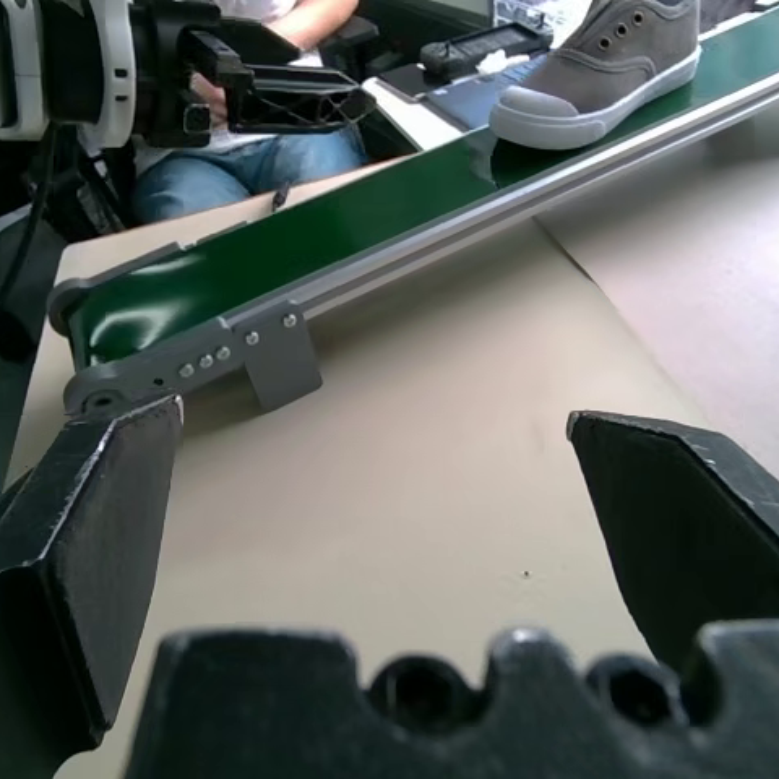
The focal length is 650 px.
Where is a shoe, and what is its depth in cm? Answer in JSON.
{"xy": [633, 49], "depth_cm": 37.9}
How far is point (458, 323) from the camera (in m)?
0.39
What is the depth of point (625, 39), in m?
0.38
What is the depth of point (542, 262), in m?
0.42
